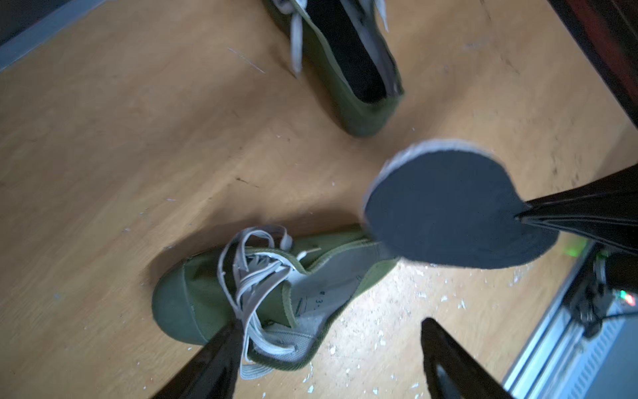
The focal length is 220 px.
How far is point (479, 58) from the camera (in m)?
0.363
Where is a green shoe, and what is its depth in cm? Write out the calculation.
Pixel: (289, 286)
Edges: (225, 246), (325, 335)
Apparent span = sqrt((325 - 225)**2 + (335 - 246)**2) = 134 px
Physical span ~ 12.6 cm
Depth = focal length * physical span / apparent span = 220 * 12.6 / 134 = 20.7 cm
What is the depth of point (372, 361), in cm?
29.8
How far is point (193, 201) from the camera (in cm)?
26.2
